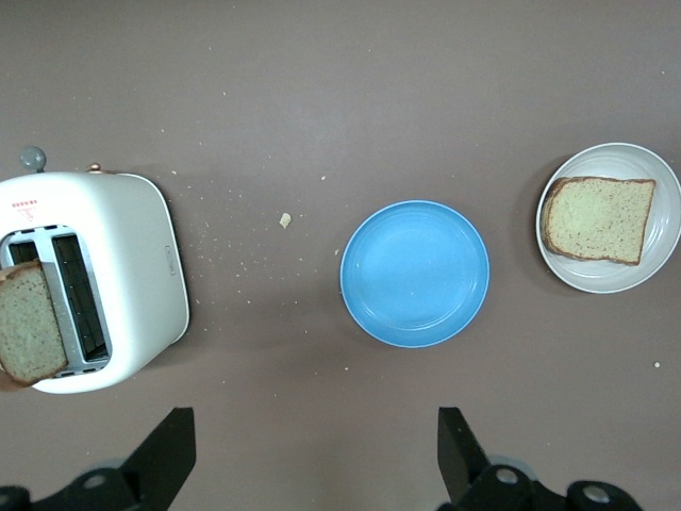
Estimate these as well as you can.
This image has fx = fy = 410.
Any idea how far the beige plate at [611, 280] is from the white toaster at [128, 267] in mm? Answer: 607 millimeters
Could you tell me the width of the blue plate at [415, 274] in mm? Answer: 202 millimeters
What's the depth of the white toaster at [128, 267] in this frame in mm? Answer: 417 millimeters
